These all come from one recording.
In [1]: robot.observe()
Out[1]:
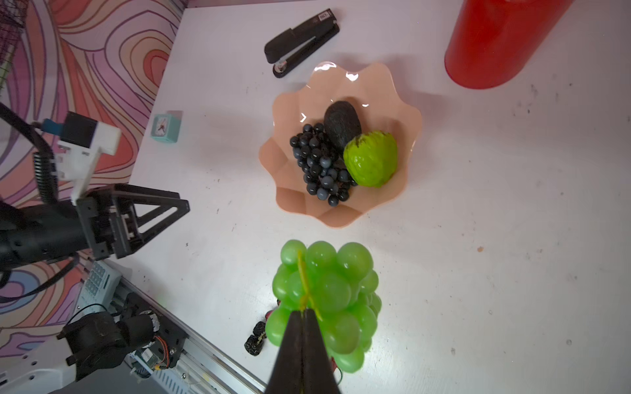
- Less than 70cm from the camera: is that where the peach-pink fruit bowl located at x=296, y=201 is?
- yes
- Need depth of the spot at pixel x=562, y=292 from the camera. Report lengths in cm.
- Its depth is about 27.3cm.
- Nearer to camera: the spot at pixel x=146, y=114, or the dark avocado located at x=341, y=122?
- That would be the dark avocado located at x=341, y=122.
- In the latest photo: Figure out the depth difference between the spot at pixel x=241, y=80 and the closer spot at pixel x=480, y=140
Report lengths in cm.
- 18.7cm farther.
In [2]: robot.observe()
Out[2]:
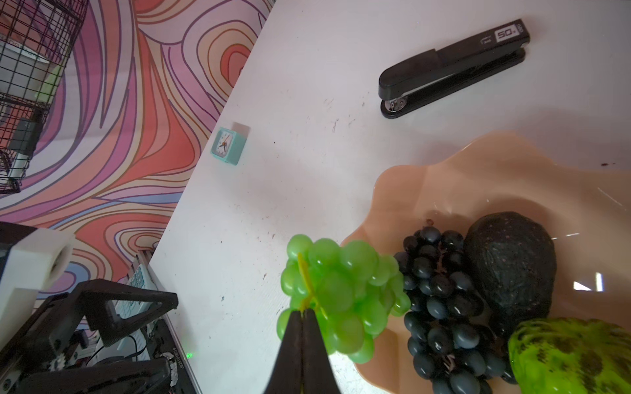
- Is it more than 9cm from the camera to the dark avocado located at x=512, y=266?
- yes
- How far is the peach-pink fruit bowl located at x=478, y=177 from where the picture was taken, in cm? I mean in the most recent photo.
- 20.9cm, roughly.
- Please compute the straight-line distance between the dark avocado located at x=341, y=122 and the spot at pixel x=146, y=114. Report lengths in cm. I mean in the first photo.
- That's roughly 63.7cm.
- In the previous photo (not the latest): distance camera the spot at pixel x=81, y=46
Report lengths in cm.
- About 51.6cm from the camera.
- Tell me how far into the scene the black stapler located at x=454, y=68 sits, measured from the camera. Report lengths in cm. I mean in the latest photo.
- About 24.6cm from the camera.
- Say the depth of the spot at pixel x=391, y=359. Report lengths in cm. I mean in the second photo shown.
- About 21.8cm from the camera.
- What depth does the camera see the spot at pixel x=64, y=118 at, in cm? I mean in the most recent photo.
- I'd say 40.8cm.
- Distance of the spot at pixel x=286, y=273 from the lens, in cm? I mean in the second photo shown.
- I'd estimate 12.7cm.
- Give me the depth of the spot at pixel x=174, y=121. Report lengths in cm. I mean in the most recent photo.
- Maybe 53.5cm.
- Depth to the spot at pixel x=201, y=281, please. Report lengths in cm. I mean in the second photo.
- Somewhere near 45.3cm.
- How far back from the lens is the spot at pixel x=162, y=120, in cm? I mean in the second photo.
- Somewhere near 51.7cm.
